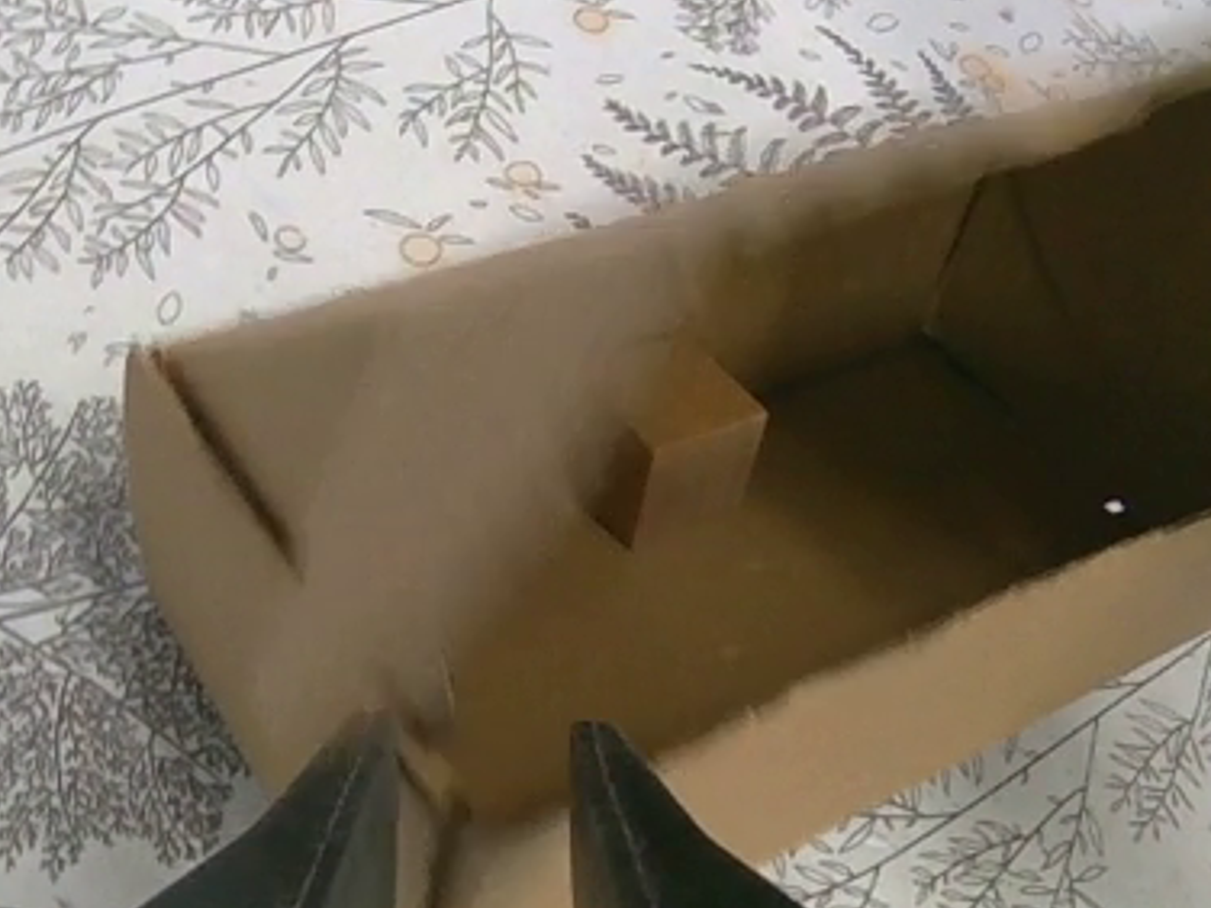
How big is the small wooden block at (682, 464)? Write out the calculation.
Actual size: about 3.3 cm
Opposite edges: (648, 540), (726, 370)
Size in pixels = sqrt((726 - 648)^2 + (540 - 370)^2) = 187 px
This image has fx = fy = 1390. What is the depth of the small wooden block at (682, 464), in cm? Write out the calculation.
Depth = focal length * actual size / size in pixels = 1390 * 3.3 / 187 = 24.5 cm
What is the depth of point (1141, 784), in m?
0.269
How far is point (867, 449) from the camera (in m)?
0.277
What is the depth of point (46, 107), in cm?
27.5
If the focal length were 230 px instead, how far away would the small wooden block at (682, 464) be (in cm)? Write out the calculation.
Depth = focal length * actual size / size in pixels = 230 * 3.3 / 187 = 4.1 cm
